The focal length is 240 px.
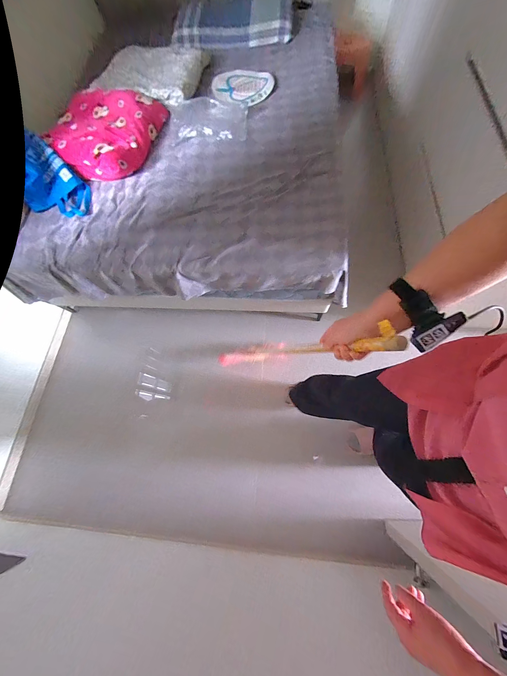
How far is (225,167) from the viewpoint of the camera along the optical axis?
1.007 meters

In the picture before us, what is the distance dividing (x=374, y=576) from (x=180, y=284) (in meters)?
1.281

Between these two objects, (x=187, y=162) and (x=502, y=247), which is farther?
(x=187, y=162)

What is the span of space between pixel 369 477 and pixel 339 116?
158.2cm

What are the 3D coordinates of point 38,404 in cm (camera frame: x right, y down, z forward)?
(-115.2, 35.8, 127.4)

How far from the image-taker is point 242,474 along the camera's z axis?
1.097m

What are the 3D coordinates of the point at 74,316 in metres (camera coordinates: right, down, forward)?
(-1.063, -0.131, 1.415)

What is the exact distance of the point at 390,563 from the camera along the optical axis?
86.5 cm

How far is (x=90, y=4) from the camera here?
1352mm

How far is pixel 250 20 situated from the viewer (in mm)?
1199

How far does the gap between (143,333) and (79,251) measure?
80.1 cm

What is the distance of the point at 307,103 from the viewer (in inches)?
42.04

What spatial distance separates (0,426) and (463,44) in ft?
7.750

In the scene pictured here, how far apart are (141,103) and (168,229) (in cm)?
70.4

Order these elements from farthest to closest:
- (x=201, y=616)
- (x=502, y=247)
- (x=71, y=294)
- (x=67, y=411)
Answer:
1. (x=67, y=411)
2. (x=71, y=294)
3. (x=201, y=616)
4. (x=502, y=247)

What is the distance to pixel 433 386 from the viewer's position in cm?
40.2

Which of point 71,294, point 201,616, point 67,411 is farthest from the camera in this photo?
point 67,411

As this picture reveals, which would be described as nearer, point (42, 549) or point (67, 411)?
point (42, 549)

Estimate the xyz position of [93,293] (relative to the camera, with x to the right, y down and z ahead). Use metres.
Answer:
(-0.685, -0.191, 1.015)

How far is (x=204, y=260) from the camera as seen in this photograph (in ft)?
2.821

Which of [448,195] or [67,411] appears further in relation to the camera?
[67,411]

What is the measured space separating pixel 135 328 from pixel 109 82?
4.131 feet

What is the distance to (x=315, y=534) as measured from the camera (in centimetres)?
95.3
